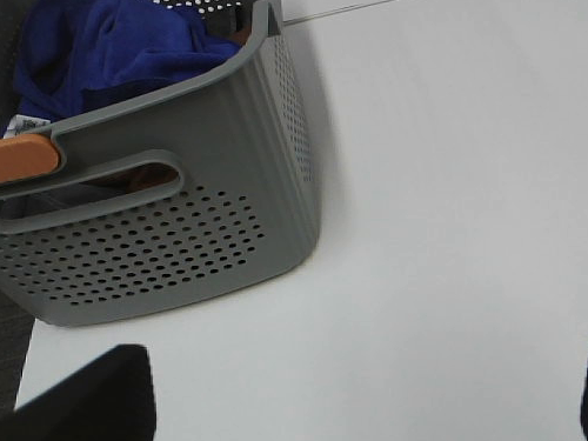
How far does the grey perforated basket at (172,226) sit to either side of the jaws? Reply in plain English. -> It's 12.3 cm to the left.
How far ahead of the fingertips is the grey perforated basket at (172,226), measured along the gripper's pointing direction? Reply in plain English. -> Roughly 25.2 cm ahead of the tips.
